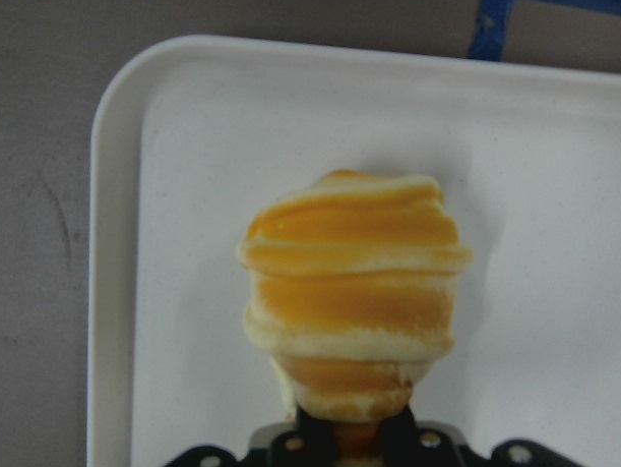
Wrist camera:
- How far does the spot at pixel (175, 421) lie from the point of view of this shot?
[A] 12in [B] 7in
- B
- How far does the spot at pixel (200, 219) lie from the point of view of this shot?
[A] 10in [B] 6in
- B
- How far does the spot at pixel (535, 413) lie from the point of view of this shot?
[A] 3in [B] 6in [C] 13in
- B
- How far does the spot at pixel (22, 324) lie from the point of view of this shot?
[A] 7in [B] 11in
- A
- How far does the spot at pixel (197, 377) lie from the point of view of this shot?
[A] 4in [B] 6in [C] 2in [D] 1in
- B
